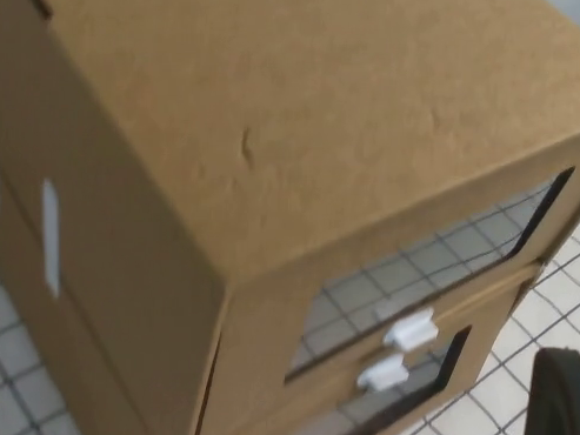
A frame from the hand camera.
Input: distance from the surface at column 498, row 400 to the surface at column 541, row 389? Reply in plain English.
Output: Going straight from the surface at column 498, row 400 to the surface at column 541, row 389 covers 384 millimetres.
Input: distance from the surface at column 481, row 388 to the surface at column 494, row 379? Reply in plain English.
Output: Going straight from the surface at column 481, row 388 to the surface at column 494, row 379 covers 14 millimetres.
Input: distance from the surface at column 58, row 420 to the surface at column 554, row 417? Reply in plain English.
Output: Going straight from the surface at column 58, row 420 to the surface at column 554, row 417 covers 376 millimetres.
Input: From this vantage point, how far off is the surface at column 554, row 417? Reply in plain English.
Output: The surface at column 554, row 417 lies at roughly 98 millimetres from the camera.
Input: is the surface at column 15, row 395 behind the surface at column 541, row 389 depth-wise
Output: yes
